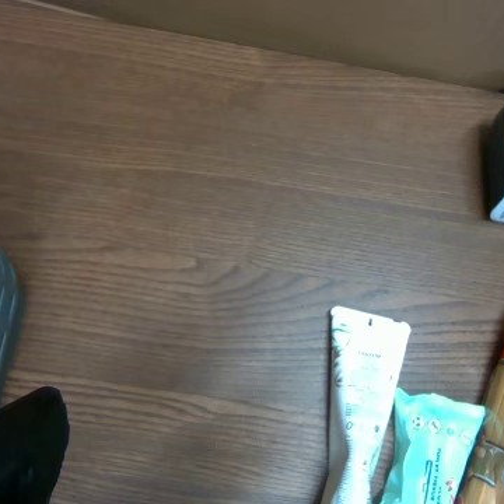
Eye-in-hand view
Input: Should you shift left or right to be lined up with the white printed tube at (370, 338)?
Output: Right
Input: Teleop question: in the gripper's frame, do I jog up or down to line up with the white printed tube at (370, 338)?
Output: Down
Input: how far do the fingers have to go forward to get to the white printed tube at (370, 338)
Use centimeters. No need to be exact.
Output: 27cm
